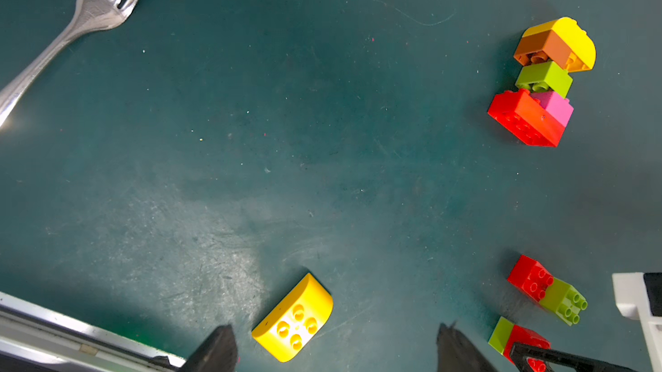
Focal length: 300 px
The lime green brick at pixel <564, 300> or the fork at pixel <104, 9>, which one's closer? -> The fork.
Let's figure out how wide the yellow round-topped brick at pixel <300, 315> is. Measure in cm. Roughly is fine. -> About 4 cm.
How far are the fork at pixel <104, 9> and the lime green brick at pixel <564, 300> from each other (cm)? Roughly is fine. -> About 44 cm.
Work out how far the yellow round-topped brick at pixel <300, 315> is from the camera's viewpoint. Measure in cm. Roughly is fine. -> About 23 cm.
